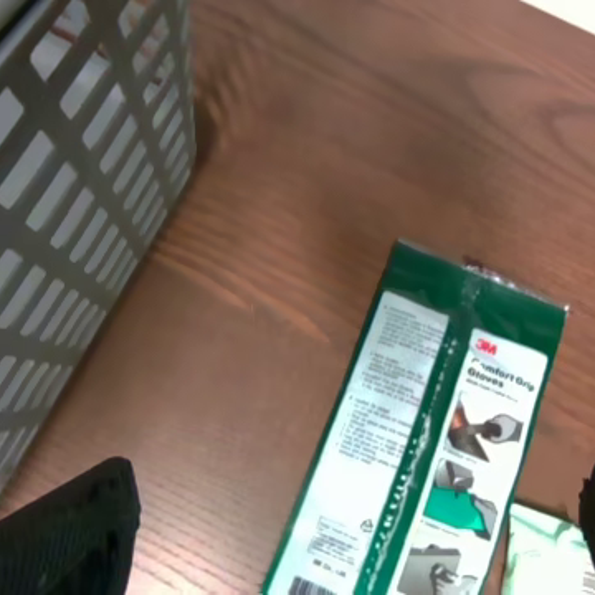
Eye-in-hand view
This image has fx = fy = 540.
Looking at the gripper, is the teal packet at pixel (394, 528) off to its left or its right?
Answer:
right
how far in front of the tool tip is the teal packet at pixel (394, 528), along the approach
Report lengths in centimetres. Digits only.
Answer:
17
